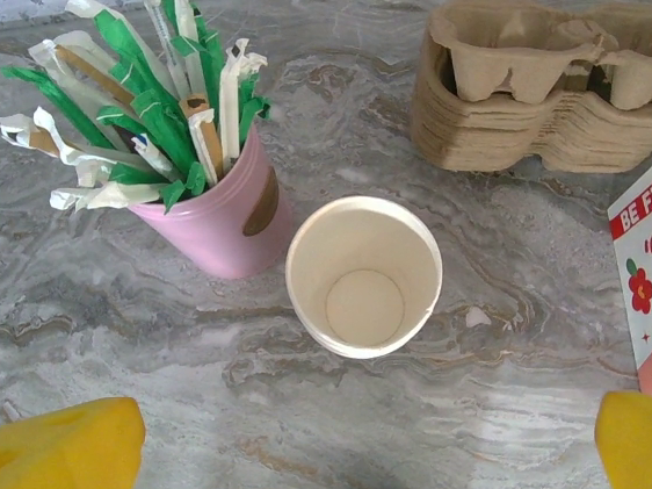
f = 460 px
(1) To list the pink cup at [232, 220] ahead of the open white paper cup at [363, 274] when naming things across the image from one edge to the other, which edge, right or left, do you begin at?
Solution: left
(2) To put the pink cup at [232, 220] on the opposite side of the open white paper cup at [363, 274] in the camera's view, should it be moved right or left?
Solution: right
